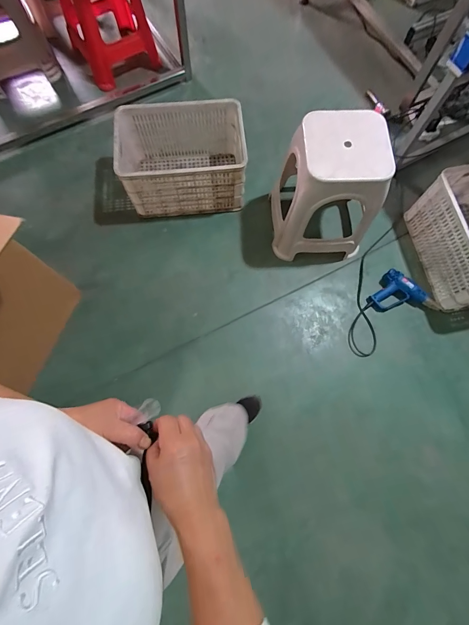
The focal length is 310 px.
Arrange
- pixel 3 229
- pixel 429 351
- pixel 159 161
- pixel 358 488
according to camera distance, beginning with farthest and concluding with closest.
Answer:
pixel 159 161
pixel 429 351
pixel 358 488
pixel 3 229

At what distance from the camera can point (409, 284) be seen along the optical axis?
134.4 cm

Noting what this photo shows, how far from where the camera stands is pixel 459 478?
1090 mm

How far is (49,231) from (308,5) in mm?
2143

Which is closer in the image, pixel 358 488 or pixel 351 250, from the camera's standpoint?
pixel 358 488

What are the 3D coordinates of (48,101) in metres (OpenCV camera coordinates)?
(-1.000, -1.135, 1.657)

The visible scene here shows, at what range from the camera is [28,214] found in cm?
142.2

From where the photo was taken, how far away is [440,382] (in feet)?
4.025

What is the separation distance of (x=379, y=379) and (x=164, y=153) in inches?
57.11

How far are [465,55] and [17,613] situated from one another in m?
1.628

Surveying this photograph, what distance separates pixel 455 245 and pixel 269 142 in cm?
107.0

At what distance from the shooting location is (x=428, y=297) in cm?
135.6

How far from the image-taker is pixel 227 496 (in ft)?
3.894

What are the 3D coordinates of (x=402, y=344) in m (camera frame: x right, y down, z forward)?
(0.709, 0.134, 1.301)

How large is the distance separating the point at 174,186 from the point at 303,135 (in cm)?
55.5

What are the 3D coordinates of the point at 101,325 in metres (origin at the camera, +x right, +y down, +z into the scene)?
(-0.595, 0.059, 1.378)

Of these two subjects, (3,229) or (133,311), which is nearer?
(3,229)

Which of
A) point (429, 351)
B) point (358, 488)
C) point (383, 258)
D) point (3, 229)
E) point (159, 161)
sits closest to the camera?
point (3, 229)

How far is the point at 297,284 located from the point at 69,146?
52.44 inches

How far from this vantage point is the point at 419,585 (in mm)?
1205

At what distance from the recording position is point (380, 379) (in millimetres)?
1272

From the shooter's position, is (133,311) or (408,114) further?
(408,114)

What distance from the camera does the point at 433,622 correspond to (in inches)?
44.50
